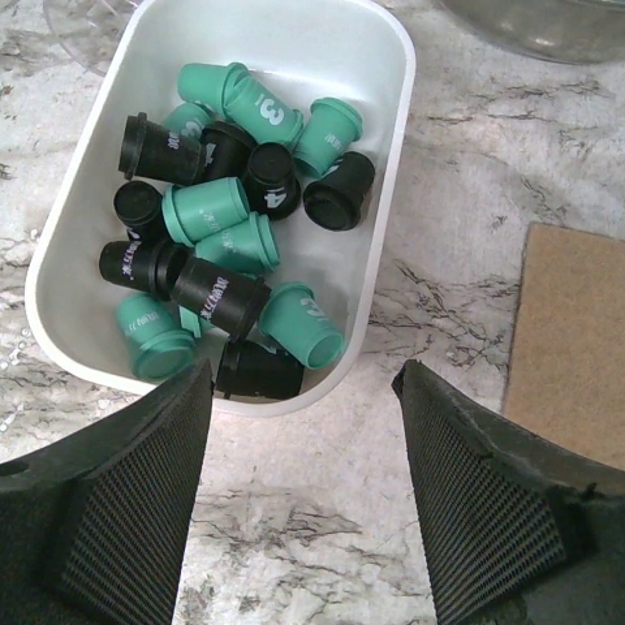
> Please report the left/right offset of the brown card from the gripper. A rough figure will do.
right by 172 mm
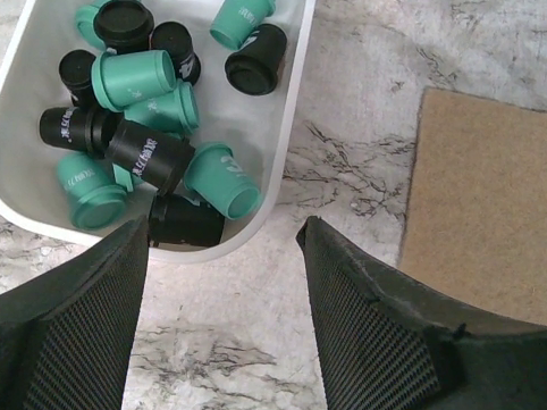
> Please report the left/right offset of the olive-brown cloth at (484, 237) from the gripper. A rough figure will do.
right by 167 mm
